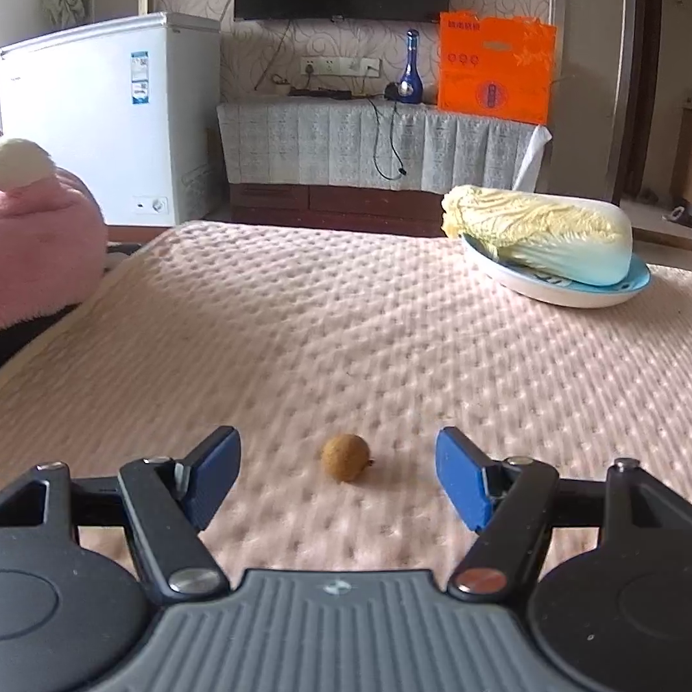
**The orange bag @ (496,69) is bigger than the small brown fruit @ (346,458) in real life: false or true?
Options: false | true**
true

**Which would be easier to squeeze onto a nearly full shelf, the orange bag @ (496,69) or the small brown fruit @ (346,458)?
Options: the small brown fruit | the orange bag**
the small brown fruit

